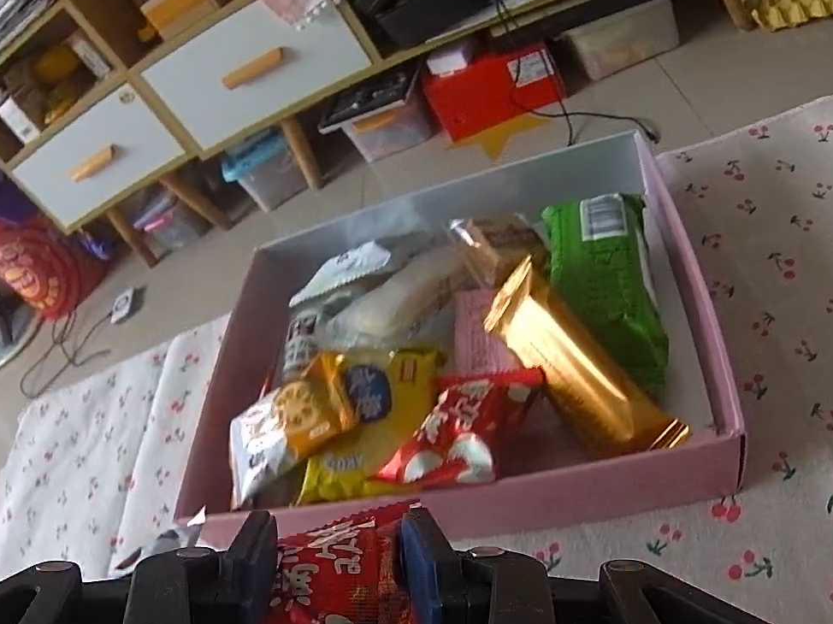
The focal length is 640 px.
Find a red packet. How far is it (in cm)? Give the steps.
Pixel: (477, 412)
Edges: (434, 406), (501, 451)
Apparent size = √((501 - 434)² + (451 - 406)²) = 81 px
Real size ≈ 3.1 cm
Depth = focal length · real size / apparent size = 640 · 3.1 / 81 = 24.5 cm
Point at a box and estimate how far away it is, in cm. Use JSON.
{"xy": [553, 485], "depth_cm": 21.5}
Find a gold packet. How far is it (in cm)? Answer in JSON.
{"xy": [592, 392], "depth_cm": 23.0}
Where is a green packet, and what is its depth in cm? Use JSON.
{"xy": [601, 273], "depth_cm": 25.3}
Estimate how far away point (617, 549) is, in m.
0.22
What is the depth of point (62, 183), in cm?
116.9
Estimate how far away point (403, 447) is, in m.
0.24
